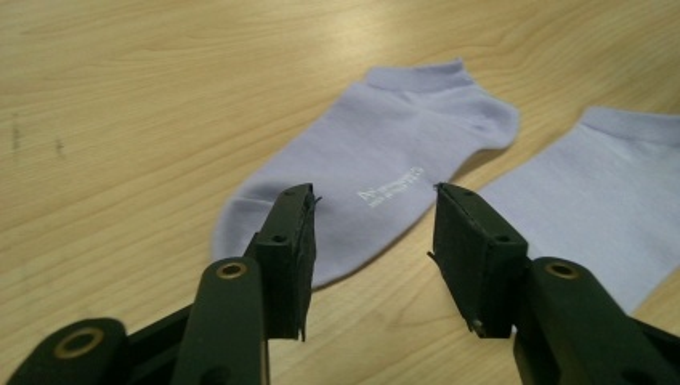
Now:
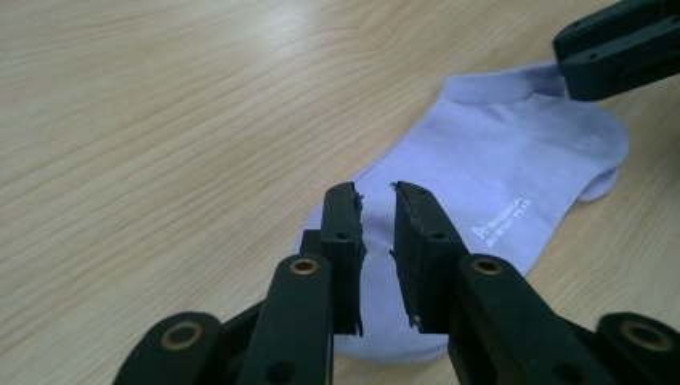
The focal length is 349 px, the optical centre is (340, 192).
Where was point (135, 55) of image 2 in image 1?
[299, 51]
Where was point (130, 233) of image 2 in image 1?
hidden
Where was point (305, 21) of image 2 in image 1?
[446, 35]
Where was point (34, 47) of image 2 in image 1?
[219, 37]
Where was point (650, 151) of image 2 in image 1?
out of view
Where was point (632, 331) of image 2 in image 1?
on the gripper
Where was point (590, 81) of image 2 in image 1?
moved
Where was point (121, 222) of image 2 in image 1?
hidden
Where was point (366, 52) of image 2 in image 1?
[504, 69]
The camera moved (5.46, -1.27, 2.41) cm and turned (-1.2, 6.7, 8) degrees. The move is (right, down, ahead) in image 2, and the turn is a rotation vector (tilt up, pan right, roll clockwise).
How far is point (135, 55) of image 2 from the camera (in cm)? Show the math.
In image 1: (299, 51)
Lens distortion: small
With the camera's turn undone = (299, 51) rotated by (1.2, -6.7, -8) degrees = (236, 49)
Parallax in x = 236 - 135 = 101 px
Pixels from centre = 236 - 340 = -104 px
Depth = (focal length * move right - pixels from centre * move ahead) / parallax = (349 * 5.46 - (-104) * 2.41) / 101 = (1905.54 - (-250.64)) / 101 = 2156.18 / 101 = 21.3 cm
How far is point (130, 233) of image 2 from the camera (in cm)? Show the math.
In image 1: hidden, so can't triangulate
Depth by eye ≈ 15.3 cm
